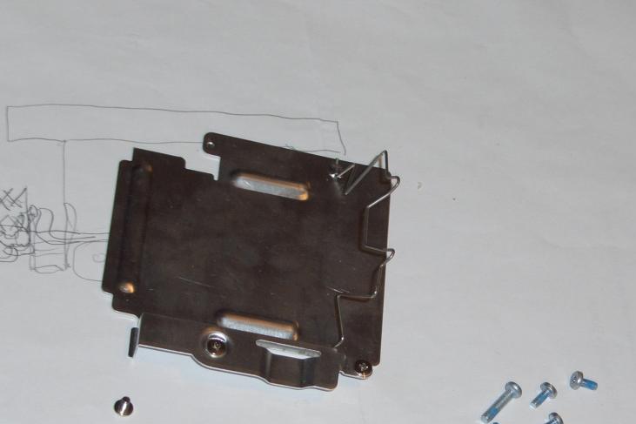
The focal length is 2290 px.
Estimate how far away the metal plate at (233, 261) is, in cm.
61.3
